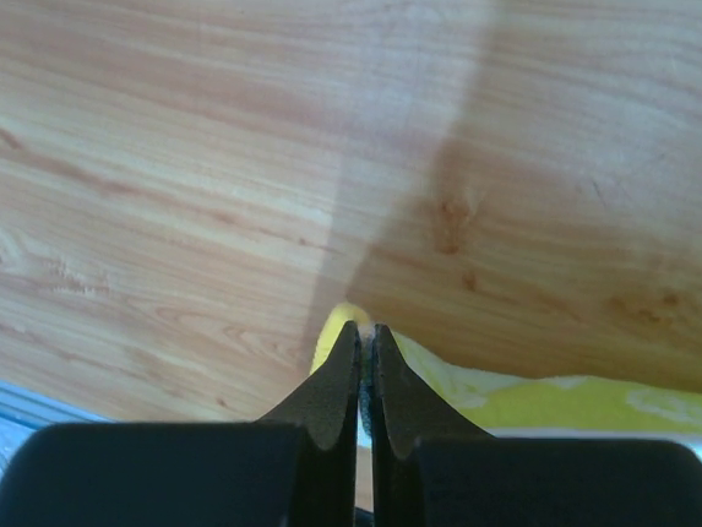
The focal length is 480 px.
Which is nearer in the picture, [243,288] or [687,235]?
[687,235]

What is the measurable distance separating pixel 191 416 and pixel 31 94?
9.35 inches

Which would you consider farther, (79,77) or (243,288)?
(243,288)

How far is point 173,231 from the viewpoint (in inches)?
9.35

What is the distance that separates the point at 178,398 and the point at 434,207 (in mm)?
253

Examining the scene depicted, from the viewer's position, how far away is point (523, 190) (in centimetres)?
17.1

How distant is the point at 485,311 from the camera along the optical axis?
21.2 cm

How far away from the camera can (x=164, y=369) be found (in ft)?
1.064

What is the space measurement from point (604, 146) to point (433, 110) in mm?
58

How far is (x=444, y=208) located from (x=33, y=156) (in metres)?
0.195

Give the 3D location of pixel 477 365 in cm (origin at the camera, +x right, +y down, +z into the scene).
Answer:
(6.3, 5.1, 23.5)

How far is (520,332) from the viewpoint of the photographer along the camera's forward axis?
0.214 meters

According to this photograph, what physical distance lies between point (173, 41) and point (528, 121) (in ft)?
0.423

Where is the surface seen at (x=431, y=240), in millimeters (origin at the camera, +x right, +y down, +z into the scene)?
(34, -9, 197)

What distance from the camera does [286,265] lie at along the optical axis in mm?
230

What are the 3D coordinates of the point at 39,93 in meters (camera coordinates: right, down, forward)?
(-0.133, -0.072, 0.208)

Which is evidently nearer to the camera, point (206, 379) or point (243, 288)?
point (243, 288)

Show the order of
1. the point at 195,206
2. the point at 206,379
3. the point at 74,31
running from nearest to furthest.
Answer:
1. the point at 74,31
2. the point at 195,206
3. the point at 206,379

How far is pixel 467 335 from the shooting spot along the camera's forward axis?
0.224m

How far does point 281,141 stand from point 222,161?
3.1 cm

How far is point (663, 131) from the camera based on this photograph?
0.475ft

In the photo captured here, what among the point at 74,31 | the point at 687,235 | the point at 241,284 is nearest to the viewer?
the point at 687,235

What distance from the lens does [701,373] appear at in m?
0.198
